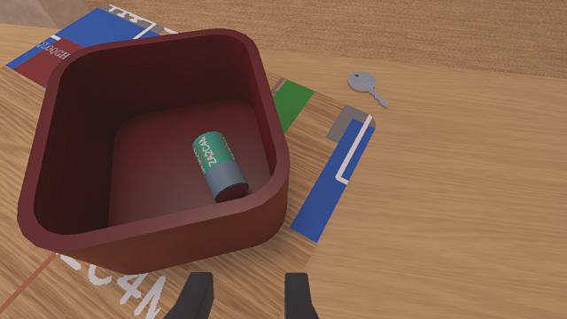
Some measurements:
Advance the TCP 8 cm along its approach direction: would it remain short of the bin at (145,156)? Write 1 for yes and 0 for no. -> 1
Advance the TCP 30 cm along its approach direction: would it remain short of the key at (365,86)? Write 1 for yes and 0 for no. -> 0
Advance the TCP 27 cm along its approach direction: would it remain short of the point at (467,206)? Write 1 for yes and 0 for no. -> 0
